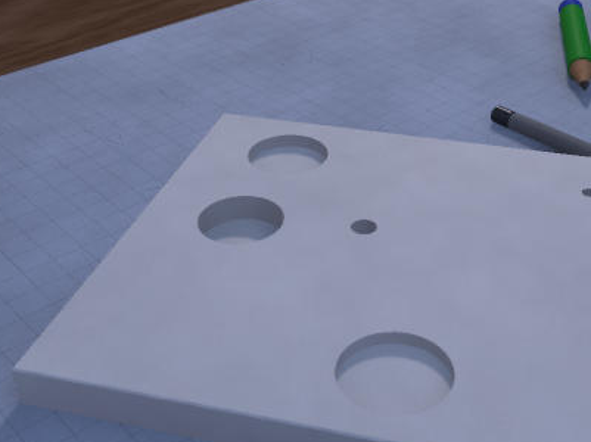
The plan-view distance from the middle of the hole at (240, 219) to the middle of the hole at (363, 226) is 3.8 cm.
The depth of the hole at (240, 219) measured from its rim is 0.9 cm.
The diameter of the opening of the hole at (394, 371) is 3.0 cm.
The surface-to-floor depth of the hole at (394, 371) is 0.4 cm.
